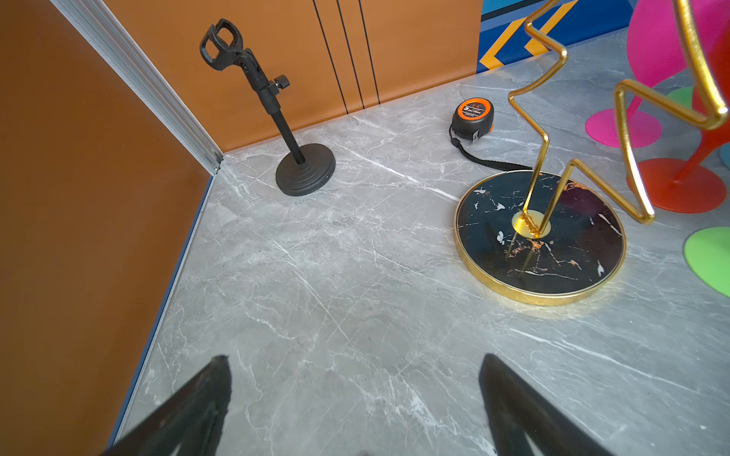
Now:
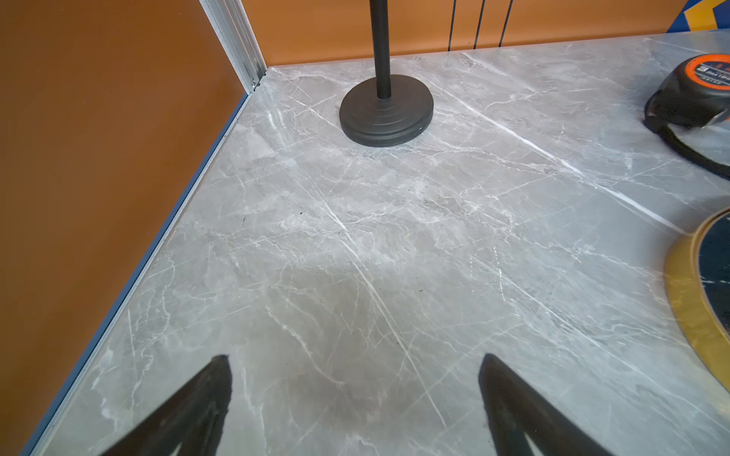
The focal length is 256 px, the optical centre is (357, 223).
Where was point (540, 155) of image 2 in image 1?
[396, 176]
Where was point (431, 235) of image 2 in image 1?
[337, 242]
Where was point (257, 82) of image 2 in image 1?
[218, 166]
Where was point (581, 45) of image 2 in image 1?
[422, 95]
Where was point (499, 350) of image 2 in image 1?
[374, 293]
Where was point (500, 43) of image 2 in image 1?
[378, 101]
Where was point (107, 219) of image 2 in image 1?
[131, 291]
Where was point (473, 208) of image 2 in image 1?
[360, 219]
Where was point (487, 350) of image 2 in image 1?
[368, 295]
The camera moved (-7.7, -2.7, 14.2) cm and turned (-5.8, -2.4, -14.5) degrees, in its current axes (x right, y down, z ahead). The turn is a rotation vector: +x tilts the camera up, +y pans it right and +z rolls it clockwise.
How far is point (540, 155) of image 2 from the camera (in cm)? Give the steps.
Match in image 1: (396, 176)
Lens distortion: small
With the camera's turn undone = (396, 176) rotated by (5.8, 2.4, 14.5) degrees = (422, 162)
Shift in x = 422 − 540 = -118 px
Pixels from centre = 422 − 357 = 65 px
Depth = (focal length × move right − pixels from centre × move ahead) ÷ shift = (256 × (-7.7) − 65 × 14.2) ÷ (-118) = (-1971.2 − 923) ÷ (-118) = -2894.2 ÷ (-118) = 24.5 cm
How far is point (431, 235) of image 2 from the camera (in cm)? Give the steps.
Match in image 1: (337, 242)
Lens distortion: small
With the camera's turn undone = (337, 242) rotated by (5.8, 2.4, 14.5) degrees = (347, 212)
Shift in x = 347 − 431 = -84 px
Pixels from centre = 347 − 357 = -10 px
Depth = (focal length × move right − pixels from centre × move ahead) ÷ shift = (256 × (-7.7) − (-10) × 14.2) ÷ (-84) = (-1971.2 − (-142)) ÷ (-84) = -1829.2 ÷ (-84) = 21.8 cm
